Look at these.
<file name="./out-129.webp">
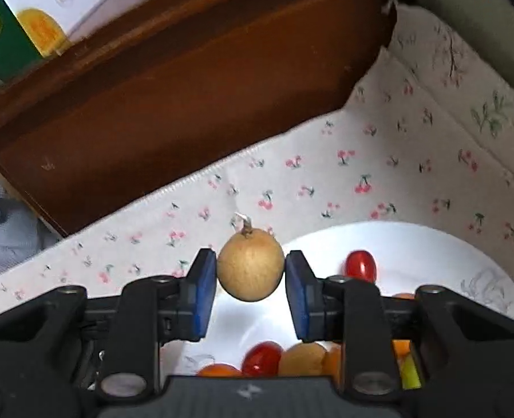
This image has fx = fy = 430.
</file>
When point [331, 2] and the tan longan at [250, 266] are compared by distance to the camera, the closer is the tan longan at [250, 266].
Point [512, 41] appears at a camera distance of 175 mm.
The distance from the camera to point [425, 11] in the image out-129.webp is 262 mm.
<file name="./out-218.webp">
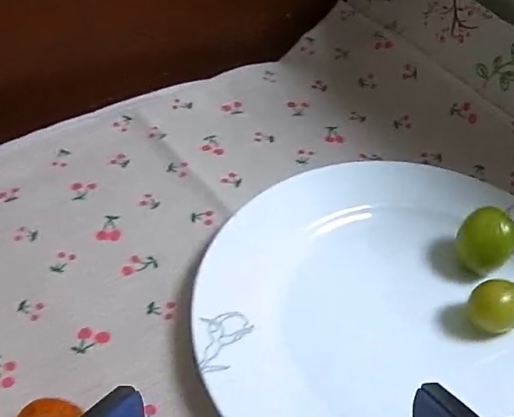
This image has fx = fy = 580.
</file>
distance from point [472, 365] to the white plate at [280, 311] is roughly 90 mm
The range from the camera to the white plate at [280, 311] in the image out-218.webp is 257 mm.
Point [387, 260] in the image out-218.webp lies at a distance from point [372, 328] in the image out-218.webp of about 43 mm.
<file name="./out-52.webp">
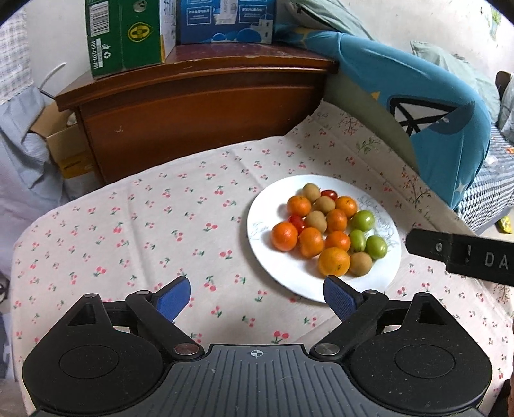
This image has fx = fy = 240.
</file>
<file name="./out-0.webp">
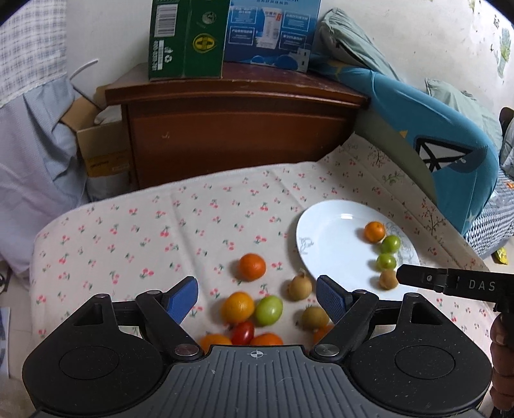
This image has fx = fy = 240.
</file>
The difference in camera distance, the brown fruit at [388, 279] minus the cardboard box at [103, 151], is -181 mm.
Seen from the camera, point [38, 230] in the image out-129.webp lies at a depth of 684 mm.
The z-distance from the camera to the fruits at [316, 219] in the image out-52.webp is 286 mm.
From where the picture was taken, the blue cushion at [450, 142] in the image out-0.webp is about 273 mm away.
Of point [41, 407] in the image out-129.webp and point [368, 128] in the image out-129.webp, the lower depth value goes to point [41, 407] in the image out-129.webp.
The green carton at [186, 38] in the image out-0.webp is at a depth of 262 mm.
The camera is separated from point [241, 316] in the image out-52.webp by 229 mm.
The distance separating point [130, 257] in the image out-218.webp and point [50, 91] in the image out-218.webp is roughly 158 mm.
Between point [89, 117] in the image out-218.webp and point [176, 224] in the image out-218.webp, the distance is 114 mm.
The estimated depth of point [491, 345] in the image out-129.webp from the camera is 65 mm.
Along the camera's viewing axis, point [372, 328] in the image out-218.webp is 253 mm out.
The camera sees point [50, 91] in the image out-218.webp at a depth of 375 mm.
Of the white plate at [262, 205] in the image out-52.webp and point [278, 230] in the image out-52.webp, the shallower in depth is point [278, 230] in the image out-52.webp.
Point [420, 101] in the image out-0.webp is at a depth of 310 mm.
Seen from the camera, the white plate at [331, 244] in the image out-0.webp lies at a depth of 331 mm.
